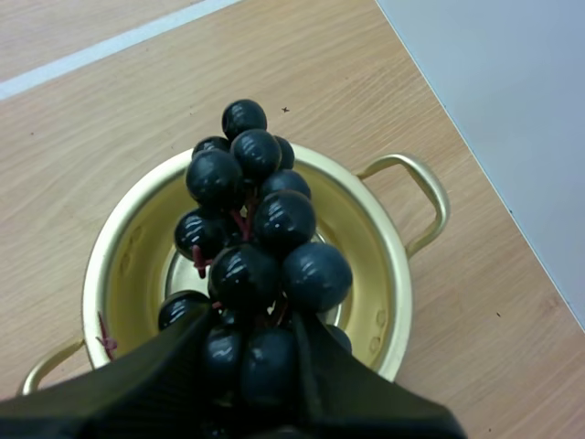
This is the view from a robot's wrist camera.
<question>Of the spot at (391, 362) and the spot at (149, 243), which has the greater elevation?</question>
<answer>It's the spot at (391, 362).</answer>
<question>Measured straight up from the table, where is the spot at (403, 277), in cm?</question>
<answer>It's 7.5 cm up.</answer>
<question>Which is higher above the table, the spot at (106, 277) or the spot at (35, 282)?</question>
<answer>It's the spot at (106, 277).</answer>
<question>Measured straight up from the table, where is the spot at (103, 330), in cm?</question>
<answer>It's 7.3 cm up.</answer>
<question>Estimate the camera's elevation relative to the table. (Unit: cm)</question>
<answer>It's 25.6 cm up.</answer>
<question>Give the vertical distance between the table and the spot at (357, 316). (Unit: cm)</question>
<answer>Its height is 6.3 cm.</answer>
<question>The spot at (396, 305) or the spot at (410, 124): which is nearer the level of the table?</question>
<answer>The spot at (410, 124) is lower.</answer>
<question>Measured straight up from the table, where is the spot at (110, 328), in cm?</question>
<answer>Its height is 7.0 cm.</answer>
